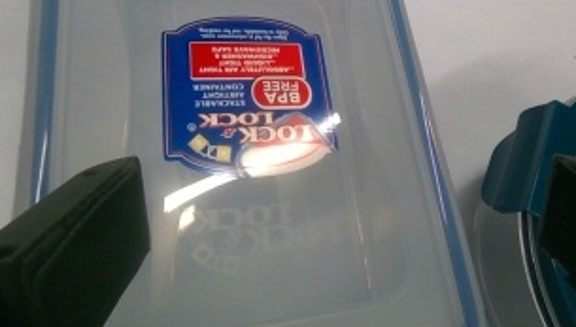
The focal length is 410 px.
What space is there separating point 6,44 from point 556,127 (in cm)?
23.7

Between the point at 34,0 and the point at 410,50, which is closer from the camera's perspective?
the point at 34,0

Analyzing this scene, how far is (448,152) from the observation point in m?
0.22

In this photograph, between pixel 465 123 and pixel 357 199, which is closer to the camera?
pixel 357 199

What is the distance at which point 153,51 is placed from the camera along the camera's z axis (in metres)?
0.20

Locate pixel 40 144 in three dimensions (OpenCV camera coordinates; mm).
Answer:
(-106, -8, 179)

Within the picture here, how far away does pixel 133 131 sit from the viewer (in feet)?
0.62

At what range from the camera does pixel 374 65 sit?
0.729ft

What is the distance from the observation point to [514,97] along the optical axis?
0.23 metres

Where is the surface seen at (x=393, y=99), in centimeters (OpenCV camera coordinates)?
(5.7, -3.5, 21.8)

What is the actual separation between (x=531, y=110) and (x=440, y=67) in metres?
0.08

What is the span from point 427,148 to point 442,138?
0.01 meters

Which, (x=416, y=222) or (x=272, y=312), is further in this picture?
(x=416, y=222)

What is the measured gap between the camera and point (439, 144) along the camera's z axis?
0.22 metres

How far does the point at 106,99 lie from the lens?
0.19 m

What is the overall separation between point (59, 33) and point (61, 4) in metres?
0.02

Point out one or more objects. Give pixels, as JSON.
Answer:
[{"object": "blue-red label", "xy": [246, 95]}]

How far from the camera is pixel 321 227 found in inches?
7.60
